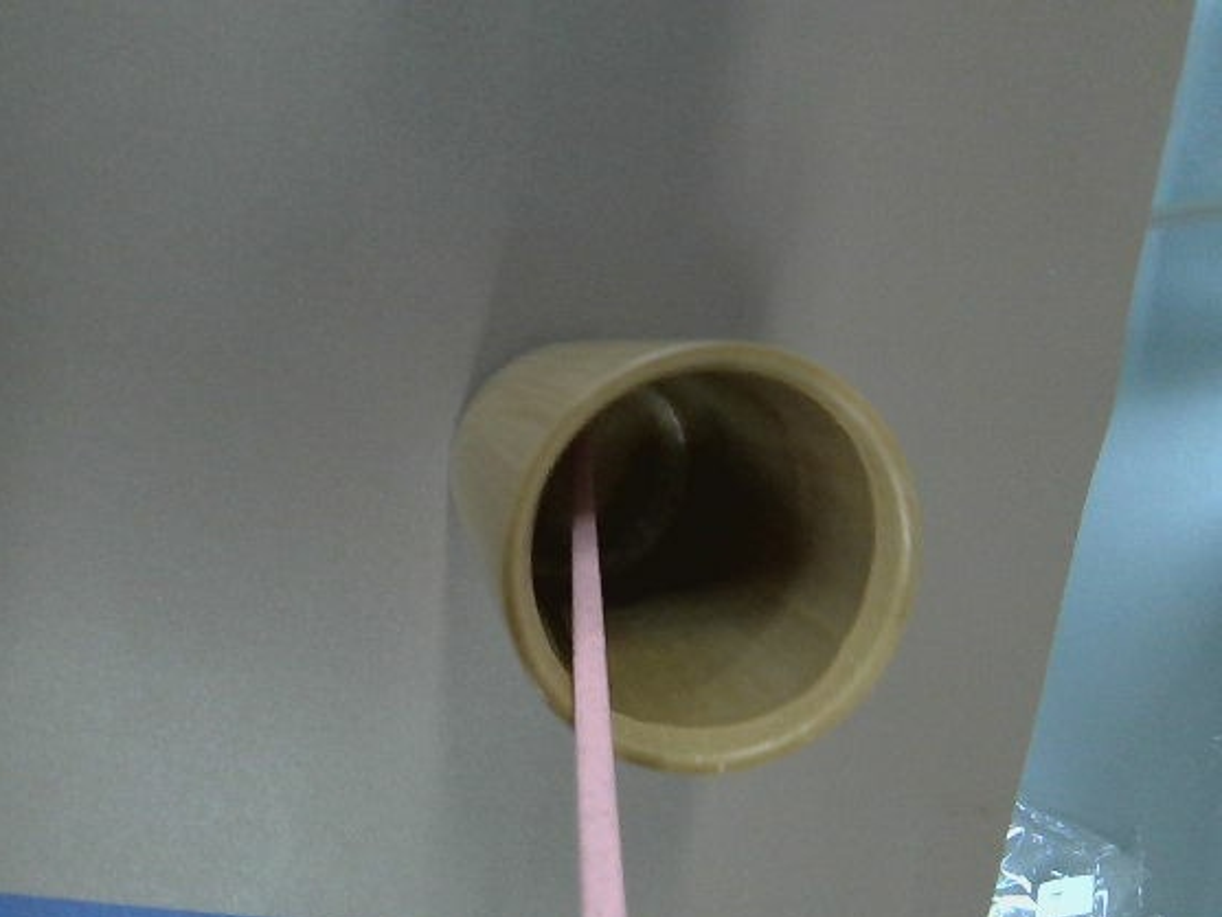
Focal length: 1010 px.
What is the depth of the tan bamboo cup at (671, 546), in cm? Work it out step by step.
Actual size ≈ 8.8 cm
Edges: (508, 614), (897, 453)
Size in the image = √((897 − 508)² + (614 − 453)²) = 421 px
Distance = focal length × actual size ÷ size in the image = 1010 × 8.8 ÷ 421 = 21.1 cm
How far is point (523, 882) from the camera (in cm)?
33.0
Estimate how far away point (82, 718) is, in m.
0.300
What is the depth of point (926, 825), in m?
0.352
